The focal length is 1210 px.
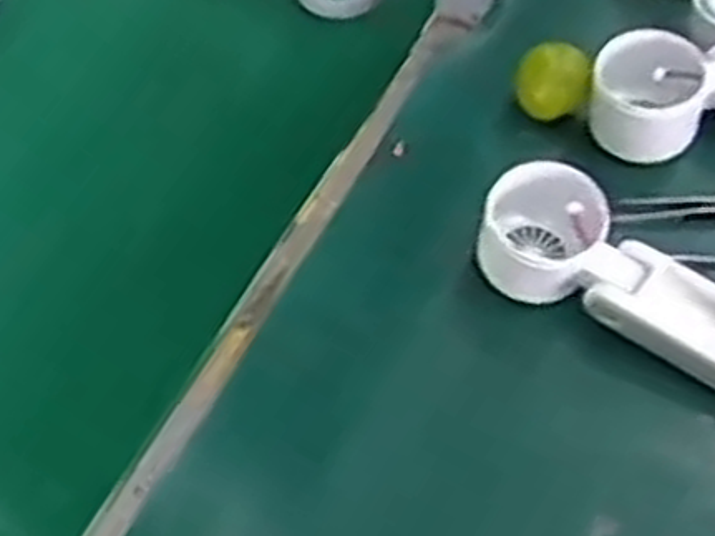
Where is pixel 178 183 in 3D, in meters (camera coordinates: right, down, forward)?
(-0.152, -0.072, 1.021)

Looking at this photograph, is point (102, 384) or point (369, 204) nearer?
point (369, 204)

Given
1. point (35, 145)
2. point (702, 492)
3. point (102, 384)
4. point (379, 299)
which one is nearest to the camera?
point (702, 492)

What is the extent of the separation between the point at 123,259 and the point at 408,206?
0.460 metres

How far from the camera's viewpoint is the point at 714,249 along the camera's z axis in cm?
62.8

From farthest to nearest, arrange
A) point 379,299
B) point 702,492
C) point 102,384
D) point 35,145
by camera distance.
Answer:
1. point 102,384
2. point 35,145
3. point 379,299
4. point 702,492

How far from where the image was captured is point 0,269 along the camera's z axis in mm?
1046

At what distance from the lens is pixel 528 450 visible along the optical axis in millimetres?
574

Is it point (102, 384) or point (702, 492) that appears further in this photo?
point (102, 384)

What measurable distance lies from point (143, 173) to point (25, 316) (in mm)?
177

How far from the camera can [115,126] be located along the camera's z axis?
3.240 ft

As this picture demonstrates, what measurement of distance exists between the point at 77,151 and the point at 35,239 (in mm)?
95

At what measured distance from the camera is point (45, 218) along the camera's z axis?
1029 millimetres

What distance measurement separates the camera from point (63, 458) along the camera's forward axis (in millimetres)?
1125

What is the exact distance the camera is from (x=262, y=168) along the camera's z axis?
1014 millimetres

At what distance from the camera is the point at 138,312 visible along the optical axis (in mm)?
1084

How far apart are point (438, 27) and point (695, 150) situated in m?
0.169

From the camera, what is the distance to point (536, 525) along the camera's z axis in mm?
557

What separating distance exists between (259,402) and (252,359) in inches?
0.91

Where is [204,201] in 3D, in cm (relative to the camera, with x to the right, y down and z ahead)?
(-13.1, -5.7, 103.5)

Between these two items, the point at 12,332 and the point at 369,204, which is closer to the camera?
the point at 369,204

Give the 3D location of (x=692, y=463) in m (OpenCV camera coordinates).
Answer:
(0.155, 0.091, 0.564)

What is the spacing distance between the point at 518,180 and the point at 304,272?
120 mm
